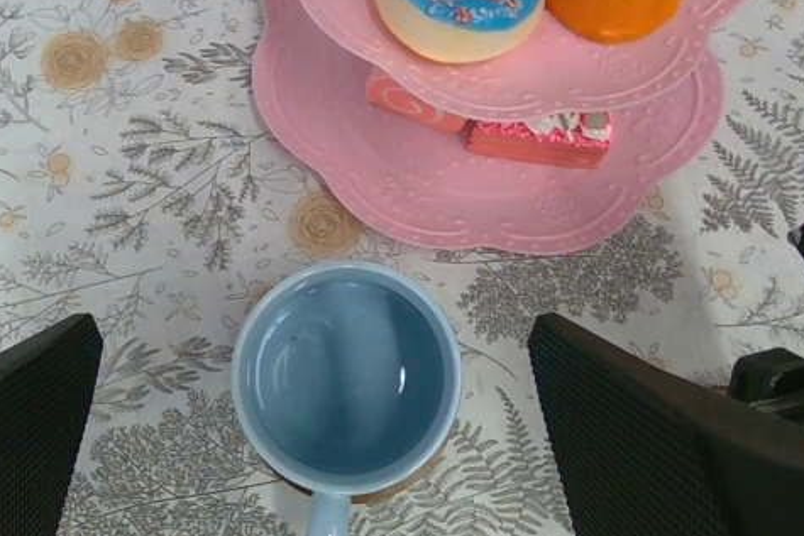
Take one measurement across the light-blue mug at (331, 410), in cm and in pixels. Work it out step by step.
True span: about 8.5 cm
Opposite edges: (237, 340), (413, 472)
Apparent span = sqrt((413 - 237)^2 + (472 - 340)^2) = 220 px
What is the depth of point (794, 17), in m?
0.423
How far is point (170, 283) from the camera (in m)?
0.395
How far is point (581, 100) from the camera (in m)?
0.287
